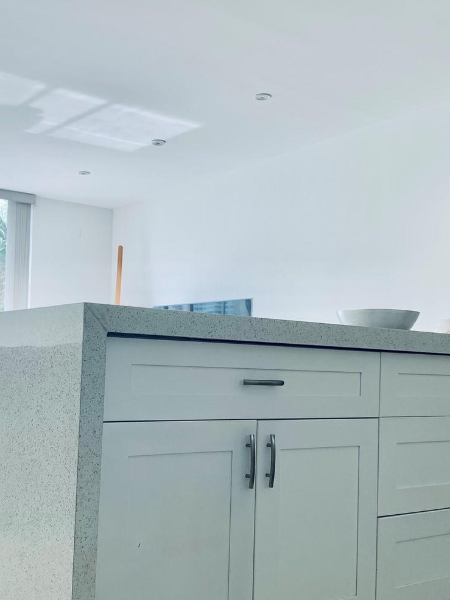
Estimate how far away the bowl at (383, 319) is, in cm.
255.8
